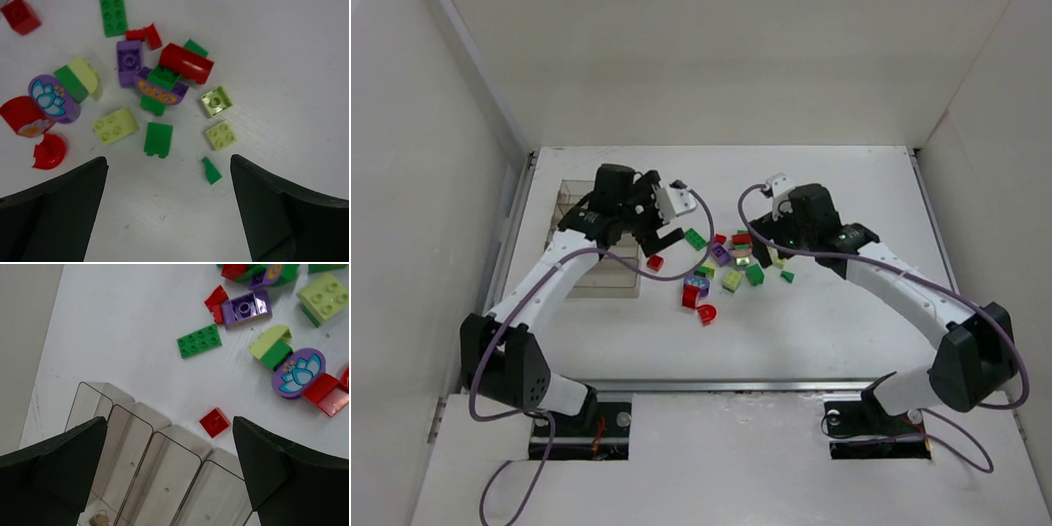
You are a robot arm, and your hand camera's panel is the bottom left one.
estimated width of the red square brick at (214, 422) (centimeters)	3.6
